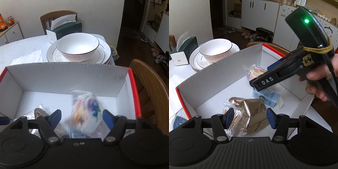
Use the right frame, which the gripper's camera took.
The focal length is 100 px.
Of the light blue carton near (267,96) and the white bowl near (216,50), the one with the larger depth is the white bowl.
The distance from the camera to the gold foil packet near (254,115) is 21 centimeters.
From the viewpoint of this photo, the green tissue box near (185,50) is 32 centimeters away.
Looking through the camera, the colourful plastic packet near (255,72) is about 29 centimeters away.
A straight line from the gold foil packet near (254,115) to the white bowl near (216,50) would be 27 centimeters long.
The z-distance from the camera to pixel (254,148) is 5 centimeters.
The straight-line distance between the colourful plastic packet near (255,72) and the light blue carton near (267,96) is 8 centimeters.
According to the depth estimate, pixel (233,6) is 197 centimeters from the camera.
